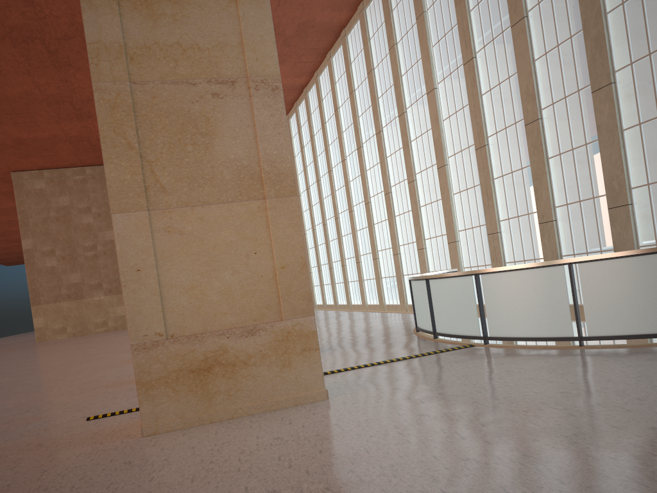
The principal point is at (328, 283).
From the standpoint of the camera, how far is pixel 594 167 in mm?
17445

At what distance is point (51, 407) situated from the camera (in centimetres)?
1318

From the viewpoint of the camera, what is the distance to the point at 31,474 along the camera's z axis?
7640 millimetres

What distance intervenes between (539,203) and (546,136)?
2284 mm

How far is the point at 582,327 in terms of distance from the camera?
1890cm

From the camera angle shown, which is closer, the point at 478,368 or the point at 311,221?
the point at 478,368

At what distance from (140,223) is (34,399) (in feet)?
28.5

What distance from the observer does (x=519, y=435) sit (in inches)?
249

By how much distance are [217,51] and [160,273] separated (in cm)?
381

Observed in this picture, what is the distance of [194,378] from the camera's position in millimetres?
9133

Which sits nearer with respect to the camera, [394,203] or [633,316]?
[633,316]

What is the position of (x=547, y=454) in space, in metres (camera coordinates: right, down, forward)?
(2.17, 1.69, 5.62)

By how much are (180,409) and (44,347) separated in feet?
132

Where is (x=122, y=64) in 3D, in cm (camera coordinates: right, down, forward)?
(-326, -347, 899)

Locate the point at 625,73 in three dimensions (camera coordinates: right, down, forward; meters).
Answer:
(8.31, -5.88, 15.87)

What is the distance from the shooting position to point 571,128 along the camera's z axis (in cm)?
1813

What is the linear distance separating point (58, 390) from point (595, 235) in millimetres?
16796

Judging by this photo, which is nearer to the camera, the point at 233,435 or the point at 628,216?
the point at 233,435

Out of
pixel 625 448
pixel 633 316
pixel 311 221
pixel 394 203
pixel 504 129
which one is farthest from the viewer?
pixel 311 221

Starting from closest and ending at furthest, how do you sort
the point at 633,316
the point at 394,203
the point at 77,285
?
1. the point at 633,316
2. the point at 394,203
3. the point at 77,285

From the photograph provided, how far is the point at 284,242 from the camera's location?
9.63 m

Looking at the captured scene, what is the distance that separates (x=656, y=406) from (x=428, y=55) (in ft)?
73.8

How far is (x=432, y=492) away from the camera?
5076 millimetres
